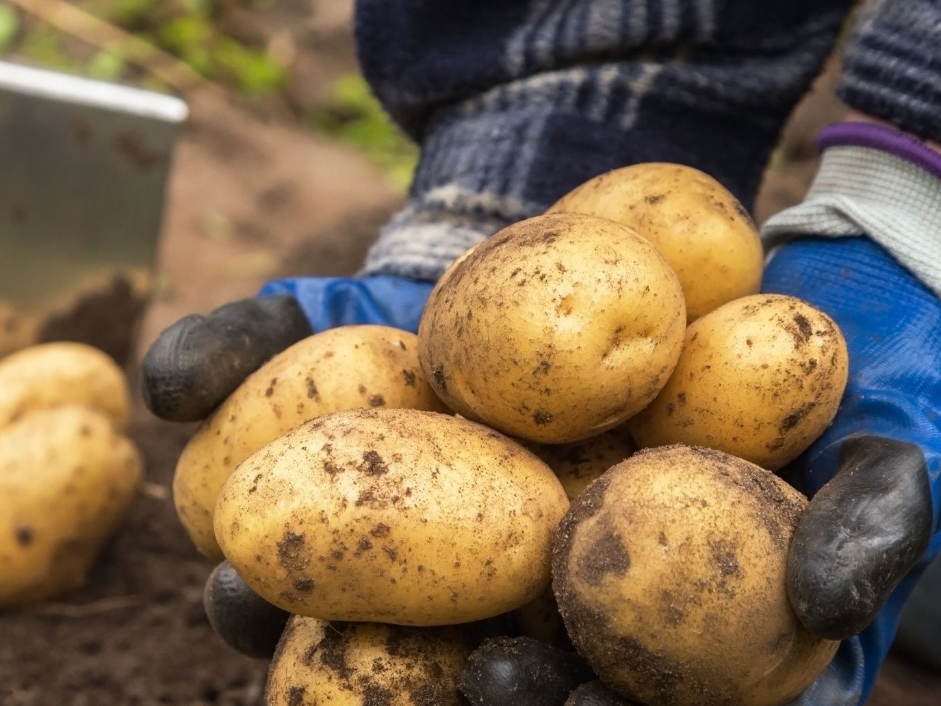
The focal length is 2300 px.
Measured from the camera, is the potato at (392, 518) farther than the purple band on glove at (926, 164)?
Nope
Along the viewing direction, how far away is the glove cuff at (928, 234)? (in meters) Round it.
0.64 metres or so.
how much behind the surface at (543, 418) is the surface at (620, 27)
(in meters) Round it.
0.13 metres farther.
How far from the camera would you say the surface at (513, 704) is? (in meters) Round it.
Roughly 0.55 metres from the viewpoint.
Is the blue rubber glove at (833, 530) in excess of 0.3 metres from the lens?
Yep
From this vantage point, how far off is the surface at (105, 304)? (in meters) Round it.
Approximately 0.93 metres.
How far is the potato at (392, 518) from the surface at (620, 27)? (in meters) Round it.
Estimated: 0.22 metres.
